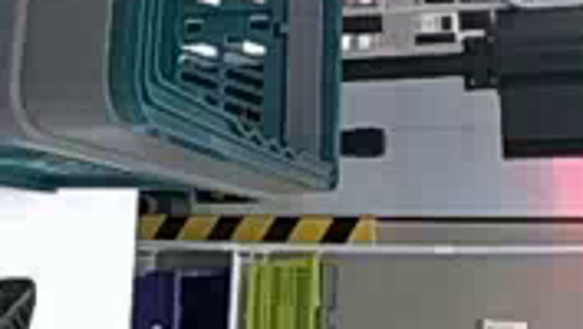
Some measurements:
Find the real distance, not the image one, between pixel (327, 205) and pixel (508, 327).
about 652 millimeters
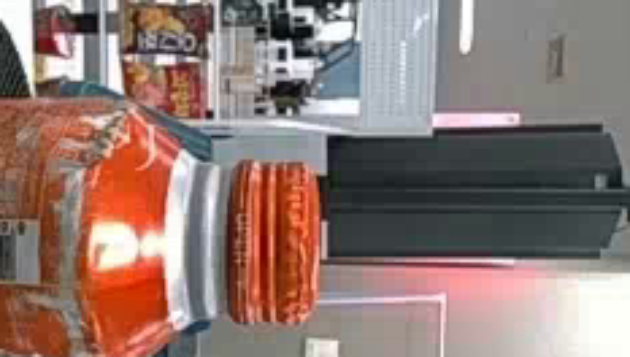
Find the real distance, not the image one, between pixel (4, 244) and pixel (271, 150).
about 2215 millimeters
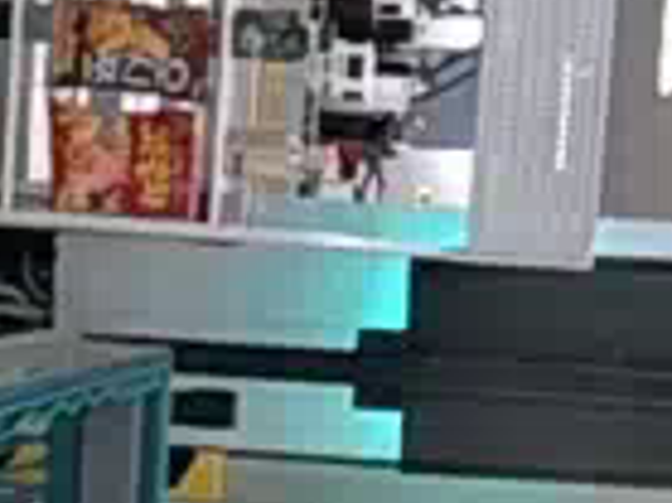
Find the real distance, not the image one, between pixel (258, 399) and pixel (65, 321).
about 464 millimeters
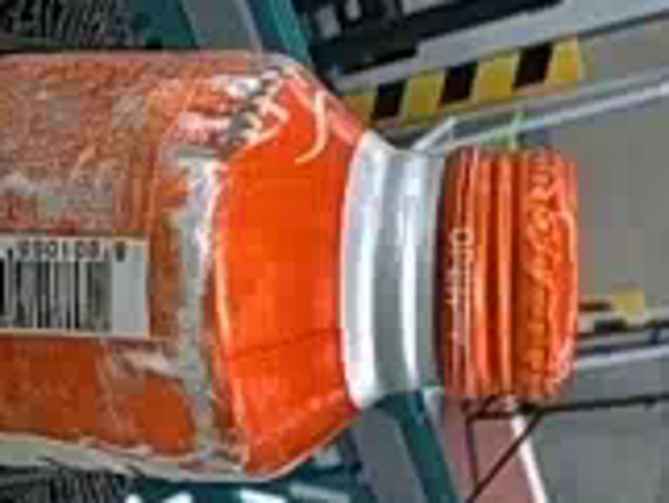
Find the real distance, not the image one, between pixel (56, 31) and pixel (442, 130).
about 1938 millimeters
